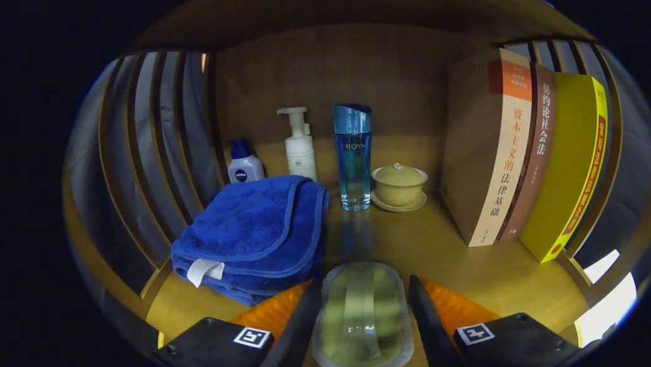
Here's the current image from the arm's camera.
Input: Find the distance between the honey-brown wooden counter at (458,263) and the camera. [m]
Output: 0.193 metres
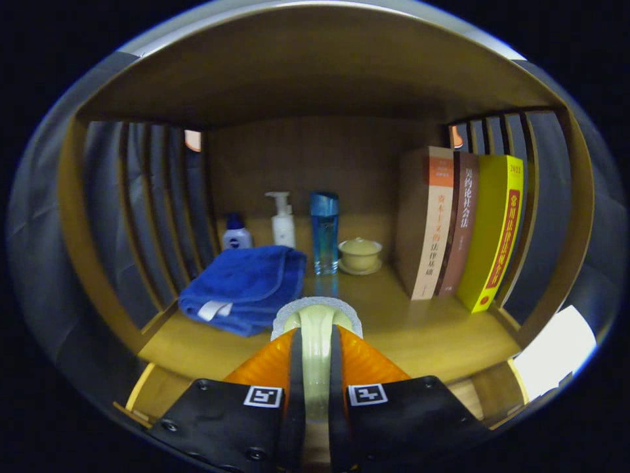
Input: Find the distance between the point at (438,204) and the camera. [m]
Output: 0.276 metres
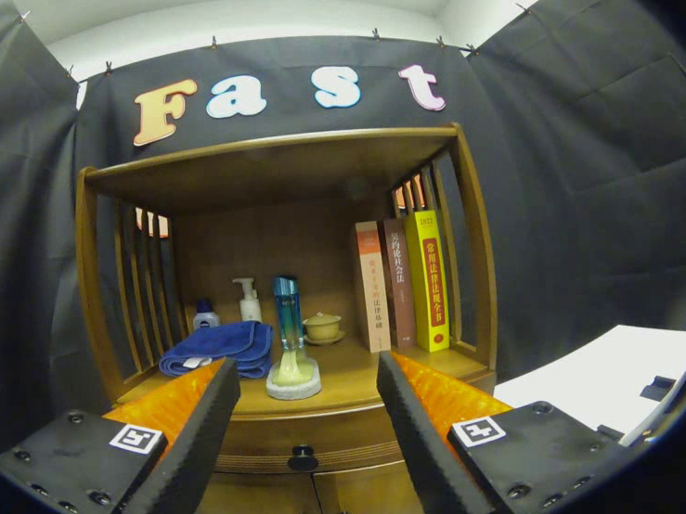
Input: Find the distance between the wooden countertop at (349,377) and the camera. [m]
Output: 0.461 metres
